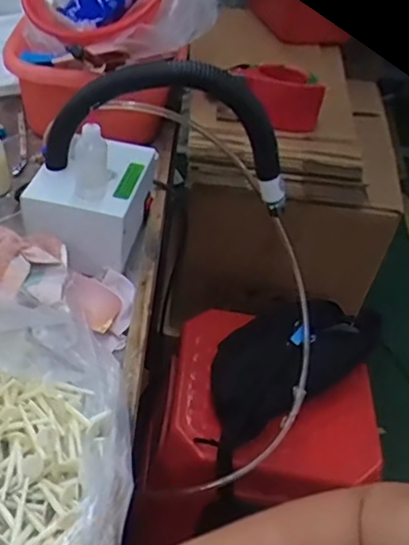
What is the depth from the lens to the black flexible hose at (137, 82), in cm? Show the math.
Edges: (51, 128), (276, 138)
True size across the line of sight ≈ 25.7 cm
Size in pixels = sqrt((276 - 51)^2 + (138 - 128)^2) = 225 px
Focal length ≈ 580 px
Depth = focal length * true size / size in pixels = 580 * 25.7 / 225 = 66.2 cm
